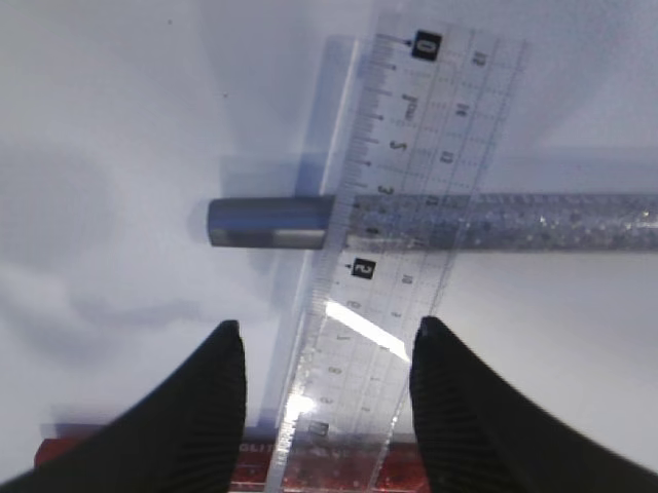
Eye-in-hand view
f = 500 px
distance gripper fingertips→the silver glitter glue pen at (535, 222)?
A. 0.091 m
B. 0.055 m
B
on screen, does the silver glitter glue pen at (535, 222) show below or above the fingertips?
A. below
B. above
B
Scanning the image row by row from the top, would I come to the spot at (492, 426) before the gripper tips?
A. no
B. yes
A
